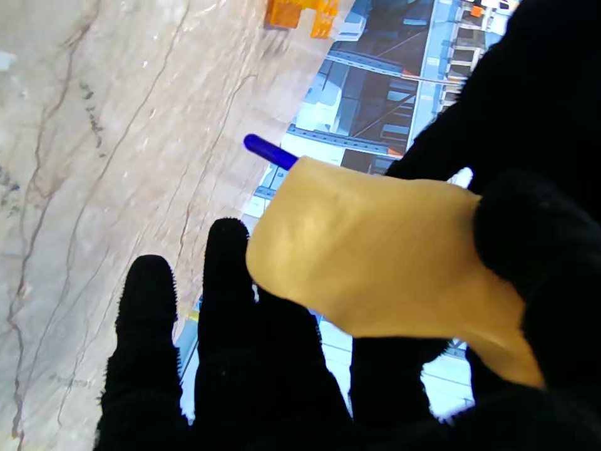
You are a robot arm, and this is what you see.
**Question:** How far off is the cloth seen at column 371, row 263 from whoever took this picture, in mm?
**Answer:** The camera is 82 millimeters from the cloth seen at column 371, row 263.

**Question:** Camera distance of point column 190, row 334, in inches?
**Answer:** It's roughly 17.8 inches from the lens.

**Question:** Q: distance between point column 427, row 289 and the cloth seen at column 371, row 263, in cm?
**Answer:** My estimate is 1.4 centimeters.

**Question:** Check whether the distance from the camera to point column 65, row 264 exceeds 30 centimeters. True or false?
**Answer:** False.

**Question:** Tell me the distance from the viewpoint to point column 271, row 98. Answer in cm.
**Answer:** Approximately 46.8 centimeters.

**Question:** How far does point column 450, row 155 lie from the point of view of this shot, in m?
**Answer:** It's about 0.136 meters away.

